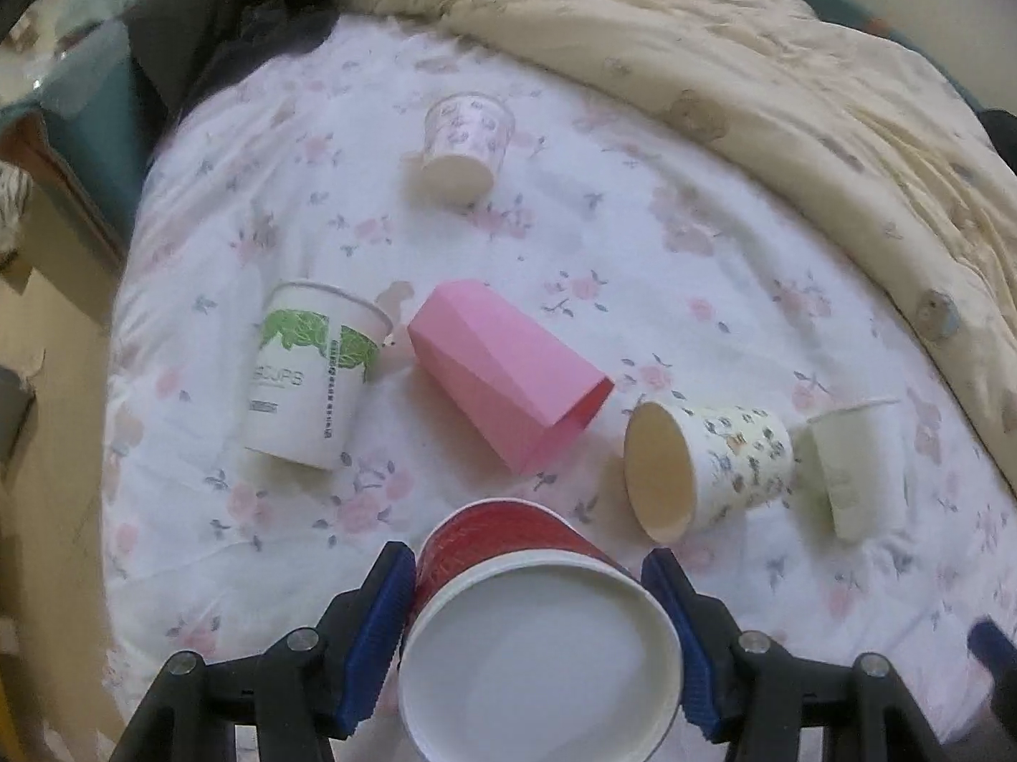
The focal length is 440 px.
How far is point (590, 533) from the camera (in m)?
0.228
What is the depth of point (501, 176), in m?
0.303
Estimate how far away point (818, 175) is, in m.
0.270
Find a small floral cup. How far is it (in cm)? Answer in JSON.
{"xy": [464, 155], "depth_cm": 24.2}
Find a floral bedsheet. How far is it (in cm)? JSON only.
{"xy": [597, 234], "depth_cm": 29.5}
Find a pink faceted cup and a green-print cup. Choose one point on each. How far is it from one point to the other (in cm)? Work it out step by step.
Pink faceted cup: at (504, 377), depth ≈ 19.0 cm
Green-print cup: at (310, 377), depth ≈ 18.0 cm
Difference across the image ≈ 8.7 cm
Depth difference = 19.0 - 18.0 = 1.0 cm
Distance = √(difference across the image² + depth difference²) = √(8.7² + 1.0²) = 8.8 cm
